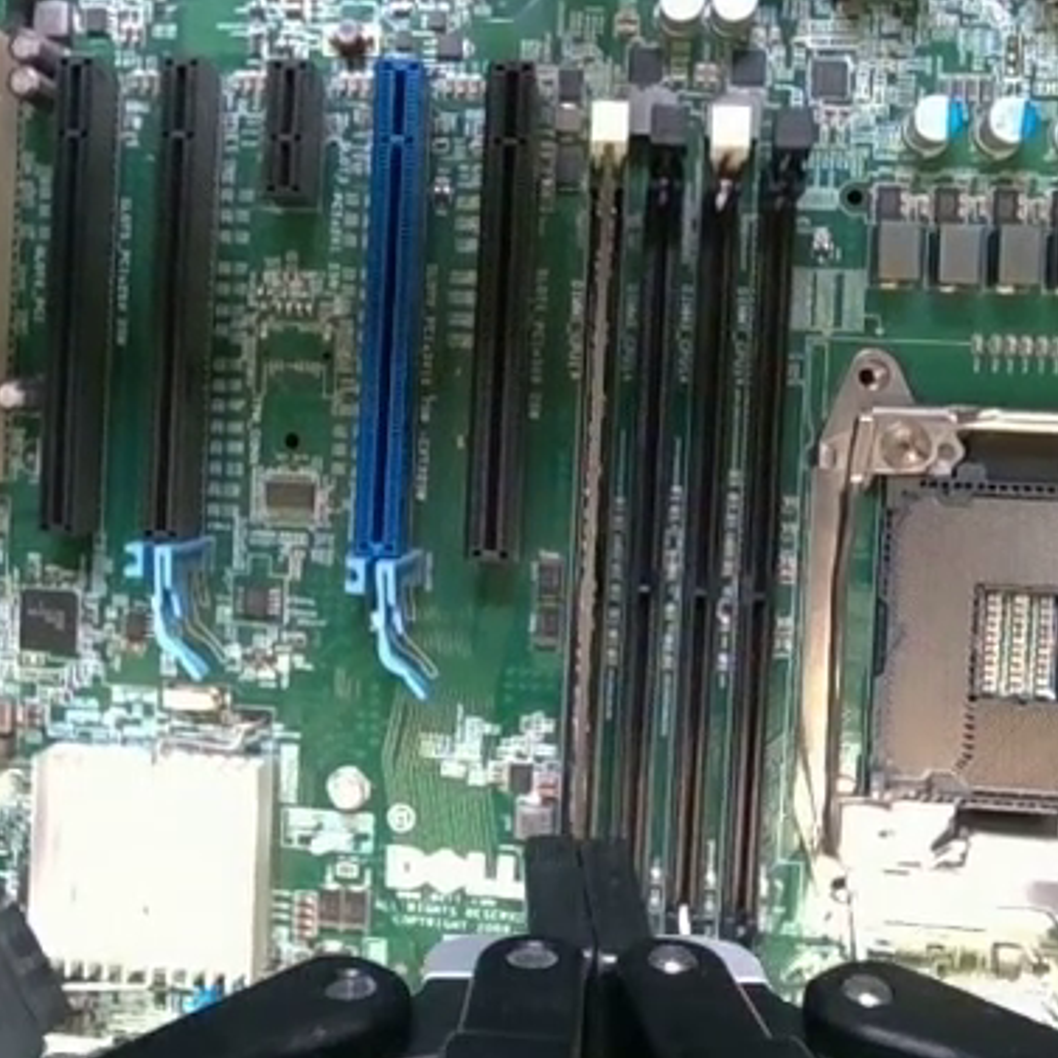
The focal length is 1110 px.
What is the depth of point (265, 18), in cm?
21.2
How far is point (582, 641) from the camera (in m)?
0.205
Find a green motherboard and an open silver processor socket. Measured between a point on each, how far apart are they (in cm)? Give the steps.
Green motherboard: at (293, 472), depth ≈ 21.3 cm
Open silver processor socket: at (1025, 641), depth ≈ 19.9 cm
Offset in the image plane ≈ 13.8 cm
Depth offset = 21.3 − 19.9 = 1.4 cm
Distance = √(offset in the image plane² + depth offset²) = √(13.8² + 1.4²) = 13.9 cm
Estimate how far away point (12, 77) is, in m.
0.206
